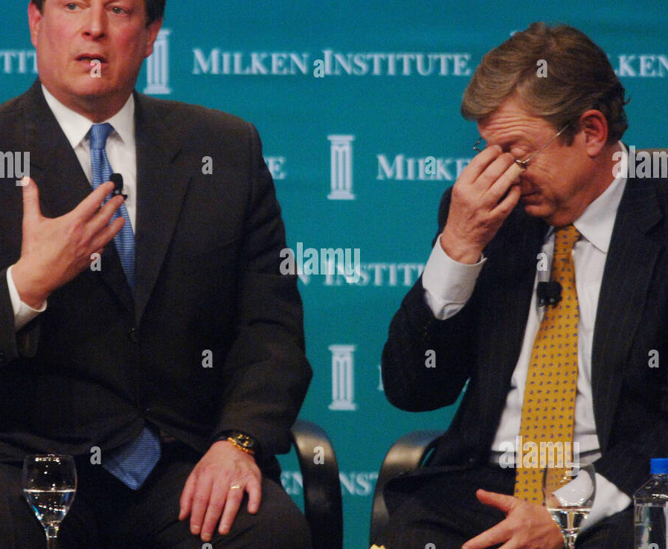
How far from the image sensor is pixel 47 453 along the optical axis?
5087mm

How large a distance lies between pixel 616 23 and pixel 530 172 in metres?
2.35

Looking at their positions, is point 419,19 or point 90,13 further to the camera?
point 419,19

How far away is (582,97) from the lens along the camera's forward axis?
5.50 metres

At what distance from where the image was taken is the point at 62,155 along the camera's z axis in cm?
544

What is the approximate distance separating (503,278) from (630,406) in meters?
0.50

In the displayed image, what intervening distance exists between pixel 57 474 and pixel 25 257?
87 cm

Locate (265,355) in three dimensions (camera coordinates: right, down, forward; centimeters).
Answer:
(-15, 17, 533)

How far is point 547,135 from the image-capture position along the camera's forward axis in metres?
5.45

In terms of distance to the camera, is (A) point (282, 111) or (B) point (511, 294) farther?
(A) point (282, 111)

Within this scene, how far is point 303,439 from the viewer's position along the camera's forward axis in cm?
507

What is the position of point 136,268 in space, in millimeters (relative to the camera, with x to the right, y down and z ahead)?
(-420, -12, 5342)

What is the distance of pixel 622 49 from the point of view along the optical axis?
7.65m

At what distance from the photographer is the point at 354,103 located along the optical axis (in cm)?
774

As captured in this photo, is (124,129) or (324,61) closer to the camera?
(124,129)

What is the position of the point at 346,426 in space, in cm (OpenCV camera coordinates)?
(4, 47, 777)

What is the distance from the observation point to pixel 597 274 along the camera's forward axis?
5375mm

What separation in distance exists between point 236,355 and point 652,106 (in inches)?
105

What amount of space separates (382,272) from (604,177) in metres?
2.25

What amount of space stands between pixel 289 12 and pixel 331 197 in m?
0.58

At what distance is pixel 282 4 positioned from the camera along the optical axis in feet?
25.3
